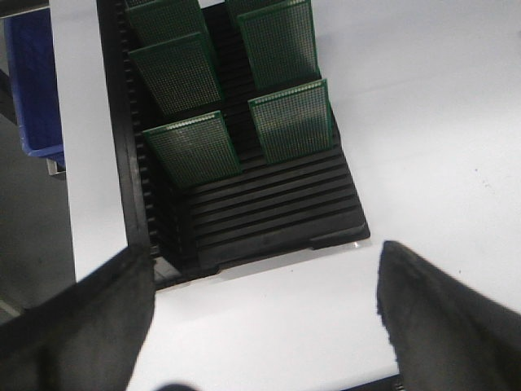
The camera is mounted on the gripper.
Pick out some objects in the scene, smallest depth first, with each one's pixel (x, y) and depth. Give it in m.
1. green perforated circuit board: [198, 150], 0.315 m
2. green perforated circuit board: [293, 123], 0.317 m
3. green perforated circuit board: [180, 74], 0.336 m
4. green perforated circuit board: [279, 39], 0.336 m
5. green perforated circuit board: [156, 21], 0.336 m
6. blue plastic bin: [19, 78], 0.808 m

